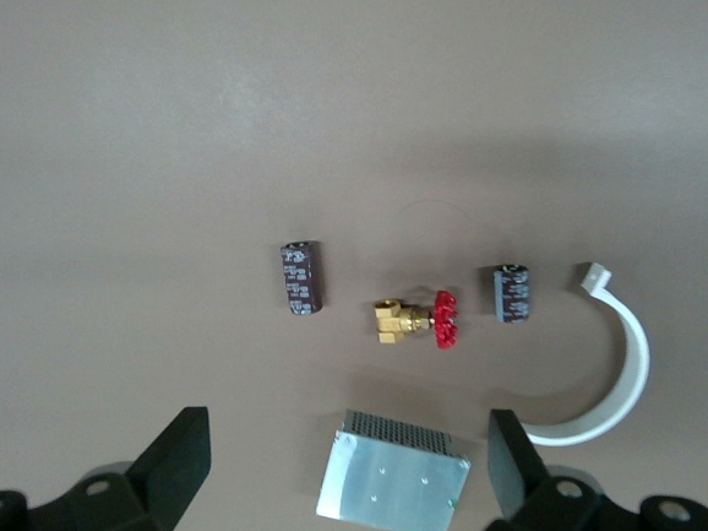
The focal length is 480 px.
Exercise: find the lateral displacement from the fingertips to the white C-shaped clip near x=604, y=416.
Answer:
Should be 0.225 meters right.
Can you tell me the distance from the gripper's fingers to the dark brown electrolytic capacitor near x=299, y=255?
Answer:
0.259 meters from the fingertips.
Report the depth value at the white C-shaped clip near x=604, y=416.
Answer:
0.450 meters from the camera.
